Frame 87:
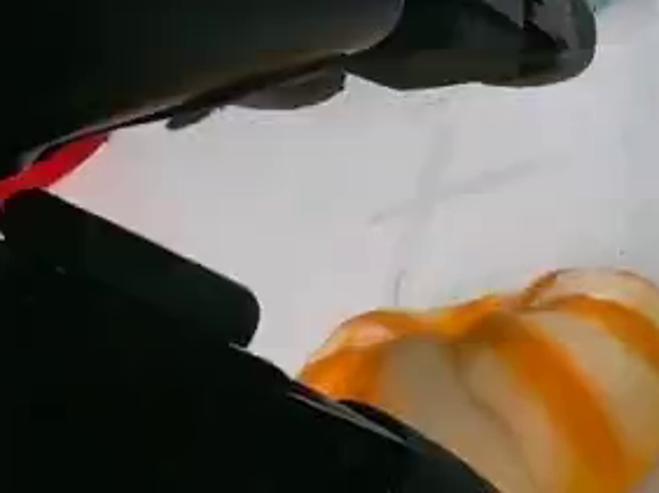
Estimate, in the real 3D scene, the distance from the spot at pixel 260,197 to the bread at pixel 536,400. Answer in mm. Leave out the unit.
273
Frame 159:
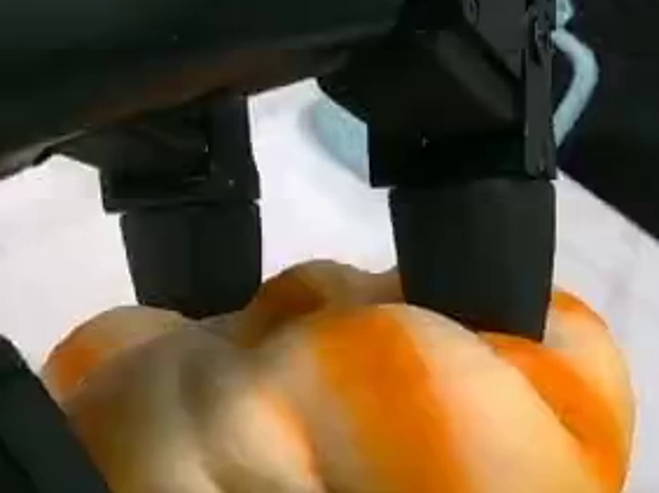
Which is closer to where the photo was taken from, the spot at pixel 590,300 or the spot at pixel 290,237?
spot at pixel 290,237
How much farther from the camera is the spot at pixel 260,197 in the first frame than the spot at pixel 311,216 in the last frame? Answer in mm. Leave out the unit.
106
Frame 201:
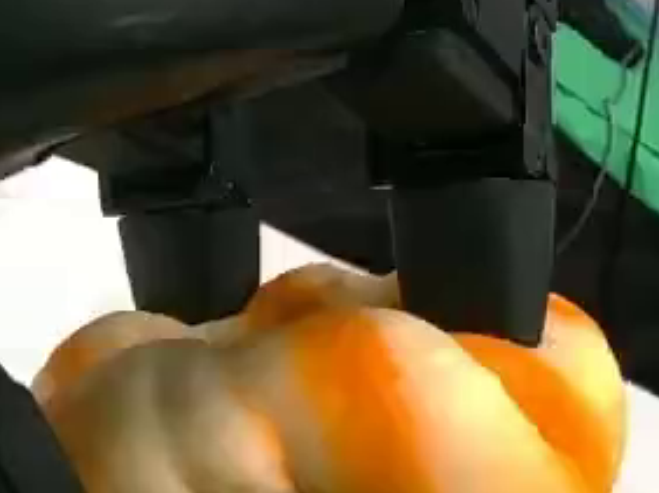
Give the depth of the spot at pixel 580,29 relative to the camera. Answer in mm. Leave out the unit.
965
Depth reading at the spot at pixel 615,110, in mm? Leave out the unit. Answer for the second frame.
634
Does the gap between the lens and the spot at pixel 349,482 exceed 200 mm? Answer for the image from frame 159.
no
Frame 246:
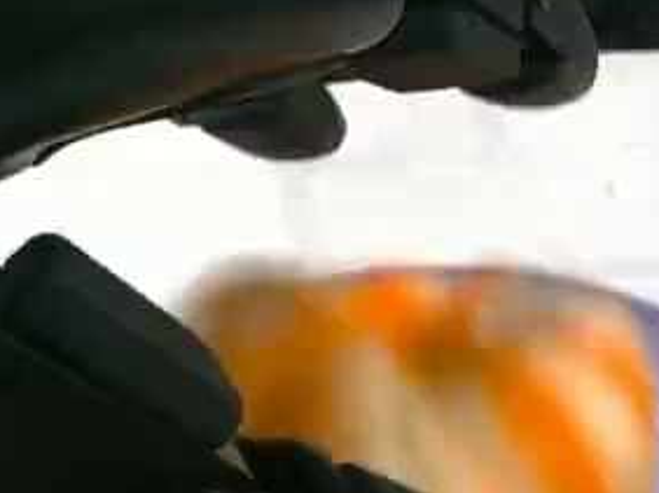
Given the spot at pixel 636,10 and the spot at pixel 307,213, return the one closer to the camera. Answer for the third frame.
spot at pixel 307,213
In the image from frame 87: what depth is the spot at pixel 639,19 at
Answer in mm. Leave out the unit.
389
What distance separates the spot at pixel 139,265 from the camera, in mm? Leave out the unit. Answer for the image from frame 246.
331
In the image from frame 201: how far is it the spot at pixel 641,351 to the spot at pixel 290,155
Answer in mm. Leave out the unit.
339
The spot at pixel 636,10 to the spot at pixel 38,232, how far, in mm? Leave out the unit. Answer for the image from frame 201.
1035
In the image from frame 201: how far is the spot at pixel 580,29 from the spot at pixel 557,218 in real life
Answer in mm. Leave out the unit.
342
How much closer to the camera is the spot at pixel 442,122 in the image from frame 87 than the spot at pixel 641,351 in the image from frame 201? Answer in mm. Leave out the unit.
346
